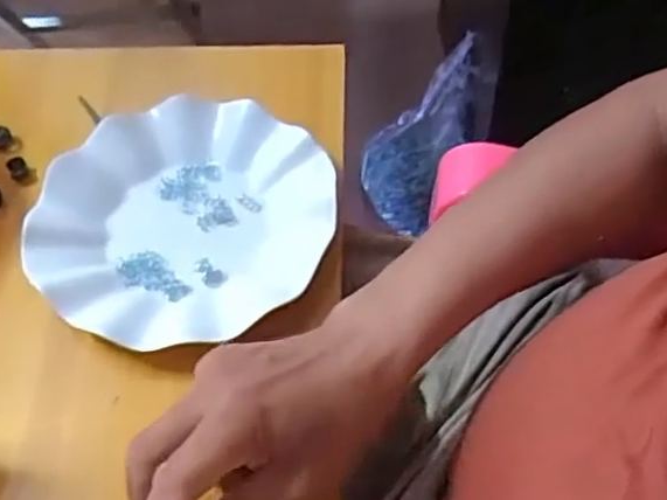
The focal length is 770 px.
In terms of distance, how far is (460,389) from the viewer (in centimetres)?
48.5

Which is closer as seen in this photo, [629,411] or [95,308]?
[629,411]

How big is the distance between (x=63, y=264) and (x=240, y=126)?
146 mm

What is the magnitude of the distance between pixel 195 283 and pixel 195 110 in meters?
0.132

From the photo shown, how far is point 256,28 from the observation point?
53.77 inches

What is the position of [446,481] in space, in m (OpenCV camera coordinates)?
(0.061, 0.126, 0.416)

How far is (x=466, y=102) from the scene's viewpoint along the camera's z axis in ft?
3.407

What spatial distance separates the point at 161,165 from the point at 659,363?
0.335 m

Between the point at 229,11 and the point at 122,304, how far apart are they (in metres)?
0.958

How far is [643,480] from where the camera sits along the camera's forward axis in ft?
0.983

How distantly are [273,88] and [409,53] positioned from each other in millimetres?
953

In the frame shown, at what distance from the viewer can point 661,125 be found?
16.33 inches

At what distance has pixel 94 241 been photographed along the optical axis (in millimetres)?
483

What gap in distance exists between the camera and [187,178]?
50.8cm

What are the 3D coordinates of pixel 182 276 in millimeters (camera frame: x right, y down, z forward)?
(-92, 16, 469)

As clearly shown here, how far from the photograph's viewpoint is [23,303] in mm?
500

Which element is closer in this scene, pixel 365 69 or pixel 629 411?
pixel 629 411

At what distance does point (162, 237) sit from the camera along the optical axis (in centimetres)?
48.4

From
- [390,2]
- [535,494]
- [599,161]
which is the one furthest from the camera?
[390,2]

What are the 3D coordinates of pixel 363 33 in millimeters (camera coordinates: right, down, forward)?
(58, -411, 1457)

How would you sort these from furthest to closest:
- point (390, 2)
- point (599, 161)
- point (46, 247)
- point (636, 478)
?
point (390, 2)
point (46, 247)
point (599, 161)
point (636, 478)

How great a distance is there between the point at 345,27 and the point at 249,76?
878 millimetres

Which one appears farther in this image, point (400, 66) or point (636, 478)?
point (400, 66)
